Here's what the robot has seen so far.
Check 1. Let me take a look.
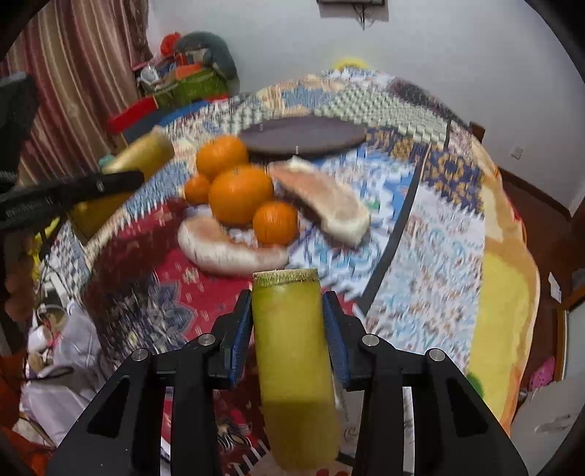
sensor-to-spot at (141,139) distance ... 148 millimetres
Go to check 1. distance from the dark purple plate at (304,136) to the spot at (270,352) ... 310 millimetres
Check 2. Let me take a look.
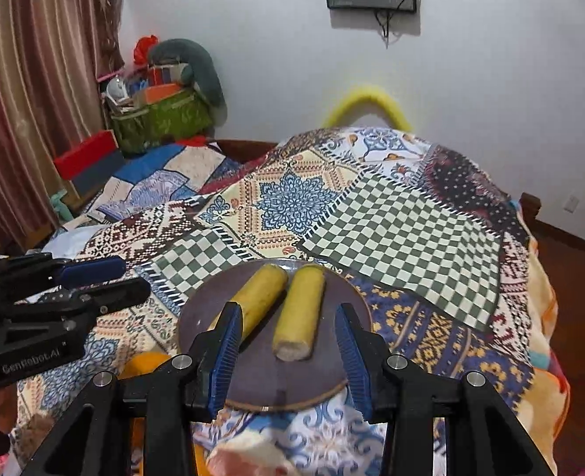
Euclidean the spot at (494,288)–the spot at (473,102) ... 1098 millimetres
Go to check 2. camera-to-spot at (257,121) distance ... 1514 millimetres
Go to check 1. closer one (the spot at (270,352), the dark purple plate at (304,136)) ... the spot at (270,352)
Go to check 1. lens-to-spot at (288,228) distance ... 177 millimetres
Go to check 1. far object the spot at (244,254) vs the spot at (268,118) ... the spot at (268,118)
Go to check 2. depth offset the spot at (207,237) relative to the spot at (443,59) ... -512 millimetres
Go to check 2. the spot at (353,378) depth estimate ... 83 millimetres
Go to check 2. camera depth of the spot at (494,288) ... 269 millimetres
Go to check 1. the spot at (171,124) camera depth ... 437 millimetres
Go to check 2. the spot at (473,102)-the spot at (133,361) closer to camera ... the spot at (133,361)
